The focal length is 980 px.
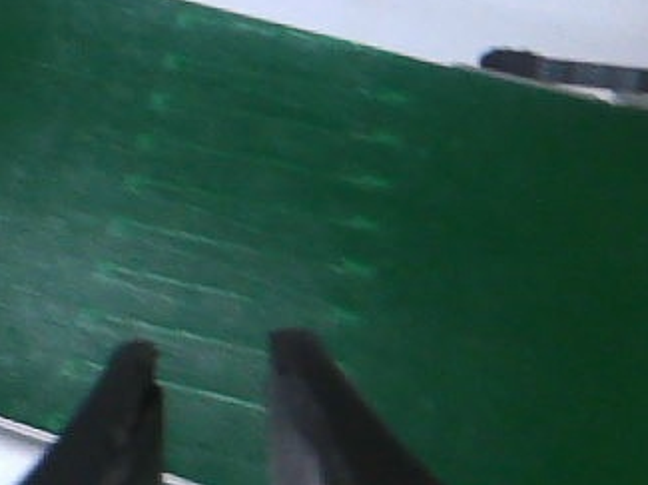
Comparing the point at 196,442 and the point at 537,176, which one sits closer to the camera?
the point at 196,442

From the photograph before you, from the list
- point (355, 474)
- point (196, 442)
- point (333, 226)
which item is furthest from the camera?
point (333, 226)

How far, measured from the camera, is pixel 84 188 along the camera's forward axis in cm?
30.2

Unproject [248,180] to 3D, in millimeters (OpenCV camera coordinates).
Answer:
(-24, -19, 307)

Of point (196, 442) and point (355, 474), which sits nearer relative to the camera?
point (355, 474)

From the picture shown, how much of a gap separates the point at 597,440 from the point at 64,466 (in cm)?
23.2

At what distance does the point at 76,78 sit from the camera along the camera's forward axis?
1.026 ft

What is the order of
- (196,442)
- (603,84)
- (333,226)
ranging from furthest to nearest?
(603,84) > (333,226) > (196,442)

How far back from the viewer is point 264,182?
0.308m

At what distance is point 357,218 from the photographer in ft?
1.006

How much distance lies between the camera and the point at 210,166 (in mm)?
308

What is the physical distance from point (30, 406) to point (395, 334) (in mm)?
108

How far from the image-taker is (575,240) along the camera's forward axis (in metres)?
0.310

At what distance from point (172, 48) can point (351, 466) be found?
0.824 ft

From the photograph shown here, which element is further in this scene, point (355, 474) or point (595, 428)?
point (595, 428)

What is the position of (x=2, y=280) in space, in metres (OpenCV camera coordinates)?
(-0.097, 0.012, 0.293)

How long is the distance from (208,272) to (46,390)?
0.058 metres

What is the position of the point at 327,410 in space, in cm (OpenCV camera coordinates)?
(0.0, 1.6, 9.6)

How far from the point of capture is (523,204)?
0.312 meters

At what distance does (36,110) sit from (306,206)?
9.3 cm

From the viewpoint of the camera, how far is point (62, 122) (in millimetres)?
308

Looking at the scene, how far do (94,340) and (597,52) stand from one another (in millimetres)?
240

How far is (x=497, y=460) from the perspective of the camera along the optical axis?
28.9 centimetres
